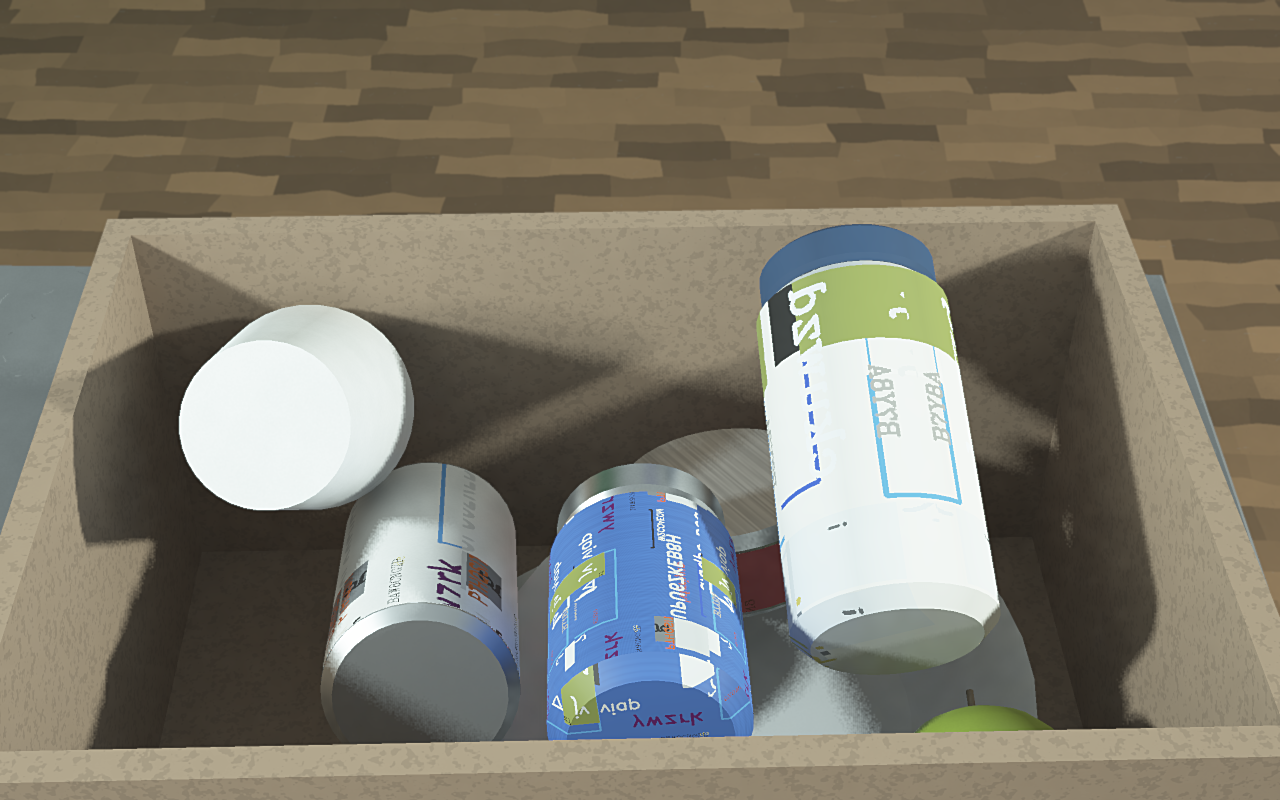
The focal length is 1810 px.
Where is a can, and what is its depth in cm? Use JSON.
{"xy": [425, 613], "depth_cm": 58.8}
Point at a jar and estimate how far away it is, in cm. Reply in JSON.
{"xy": [871, 455], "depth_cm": 57.3}
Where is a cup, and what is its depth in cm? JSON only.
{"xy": [298, 411], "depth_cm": 58.0}
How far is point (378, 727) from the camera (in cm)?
60.0
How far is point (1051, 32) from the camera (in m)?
2.935
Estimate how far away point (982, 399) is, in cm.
73.3
